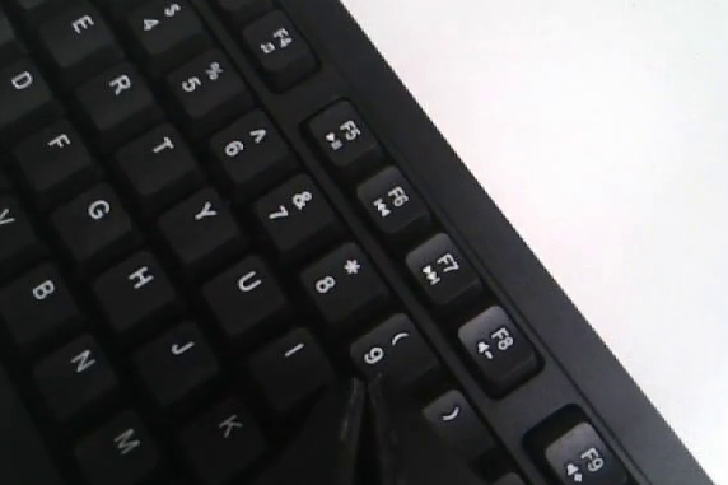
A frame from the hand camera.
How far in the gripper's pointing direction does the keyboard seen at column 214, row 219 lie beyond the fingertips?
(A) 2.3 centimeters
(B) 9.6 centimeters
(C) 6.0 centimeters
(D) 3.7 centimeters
(D) 3.7 centimeters
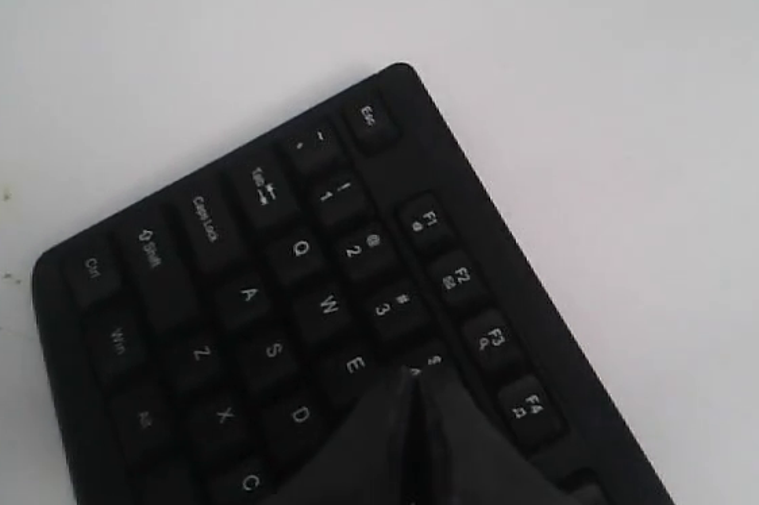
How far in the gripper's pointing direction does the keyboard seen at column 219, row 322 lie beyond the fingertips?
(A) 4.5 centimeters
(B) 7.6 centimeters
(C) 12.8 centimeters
(B) 7.6 centimeters
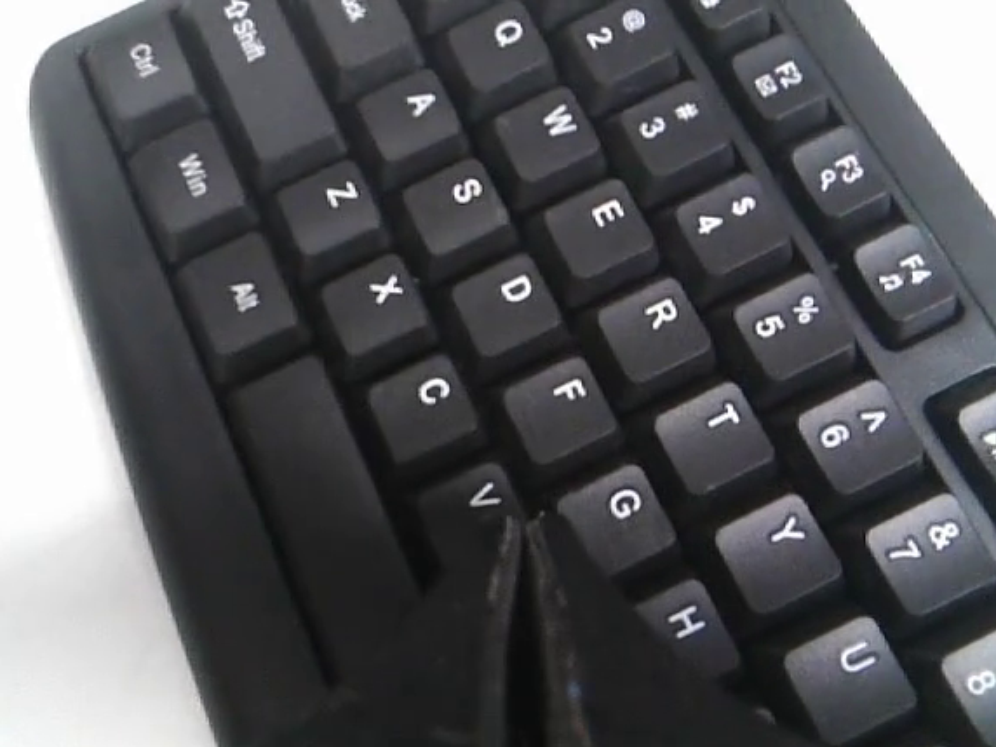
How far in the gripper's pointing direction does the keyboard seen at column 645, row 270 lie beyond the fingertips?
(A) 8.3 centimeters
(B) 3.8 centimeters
(B) 3.8 centimeters
